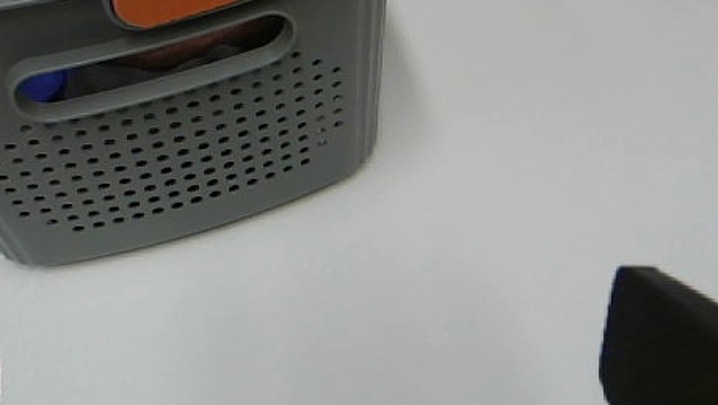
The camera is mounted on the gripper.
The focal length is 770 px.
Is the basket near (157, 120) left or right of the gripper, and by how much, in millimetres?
left 59
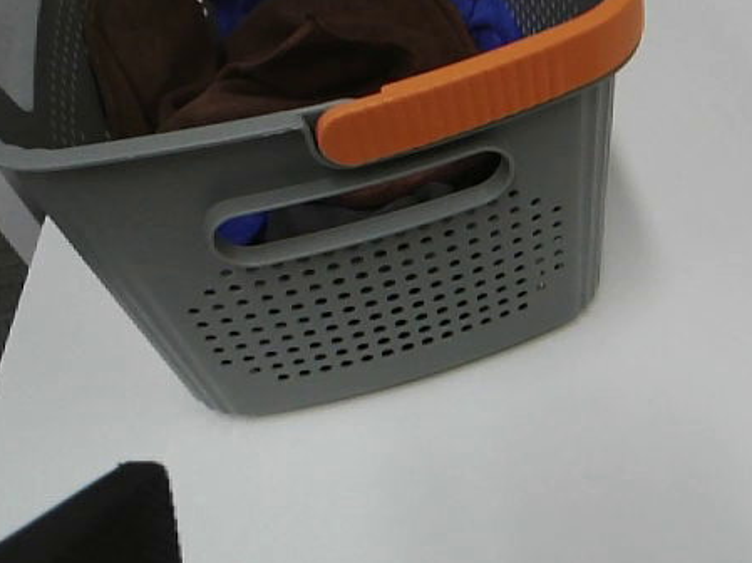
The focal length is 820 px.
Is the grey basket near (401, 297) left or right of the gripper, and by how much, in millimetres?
left 40
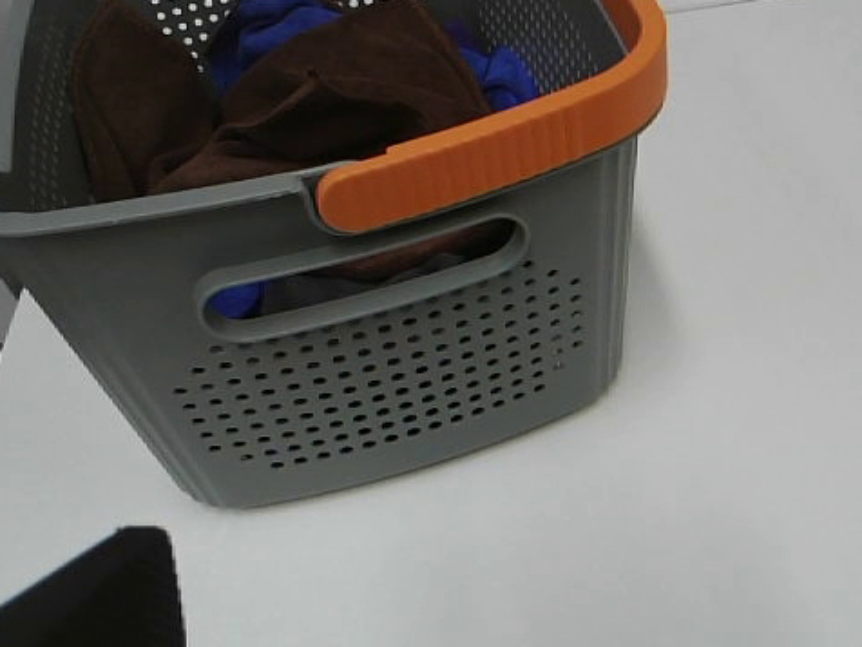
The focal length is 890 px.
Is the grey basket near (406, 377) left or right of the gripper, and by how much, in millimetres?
left 47
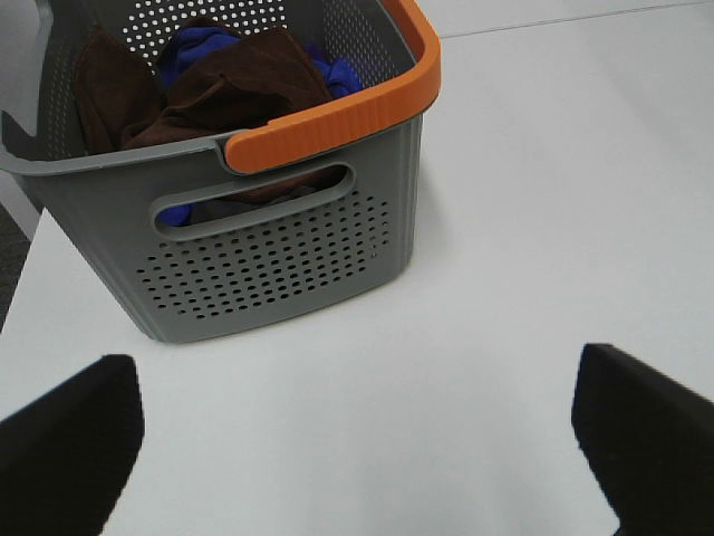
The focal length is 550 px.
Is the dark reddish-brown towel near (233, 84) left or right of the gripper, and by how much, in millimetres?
left 94
